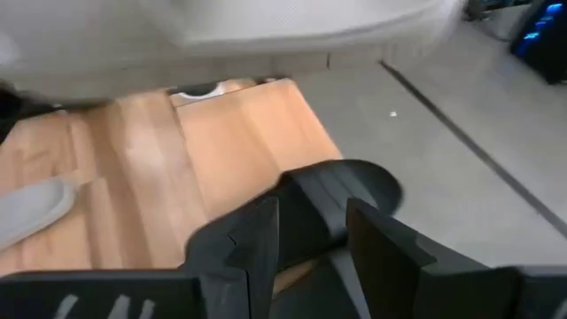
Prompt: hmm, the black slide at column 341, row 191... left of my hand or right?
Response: Right

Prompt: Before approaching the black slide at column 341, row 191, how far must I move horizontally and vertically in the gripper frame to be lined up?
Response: 47 mm to the right and 87 mm down

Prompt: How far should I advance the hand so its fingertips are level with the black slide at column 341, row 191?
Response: Approximately 187 mm

